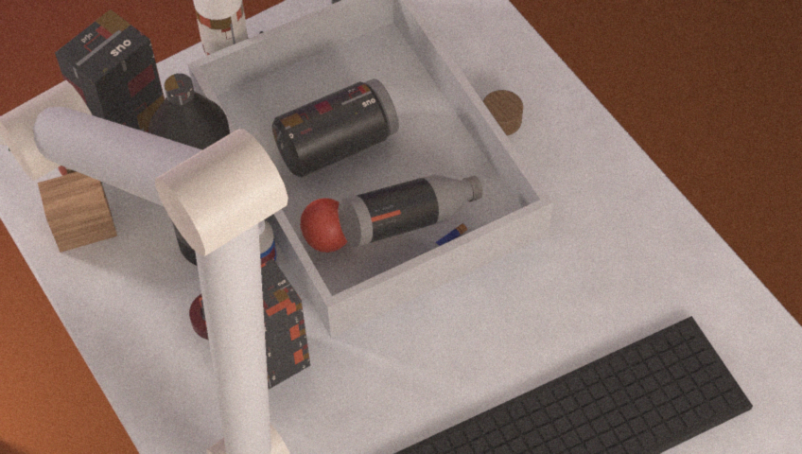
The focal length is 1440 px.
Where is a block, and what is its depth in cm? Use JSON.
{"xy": [77, 210], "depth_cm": 170.9}
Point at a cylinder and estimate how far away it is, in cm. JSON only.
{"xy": [505, 110], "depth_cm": 183.9}
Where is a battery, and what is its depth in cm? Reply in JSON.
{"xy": [451, 235], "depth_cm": 176.2}
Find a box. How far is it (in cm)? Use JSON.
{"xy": [113, 72], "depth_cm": 171.2}
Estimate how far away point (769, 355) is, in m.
1.69
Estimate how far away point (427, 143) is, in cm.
184.7
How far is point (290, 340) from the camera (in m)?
1.61
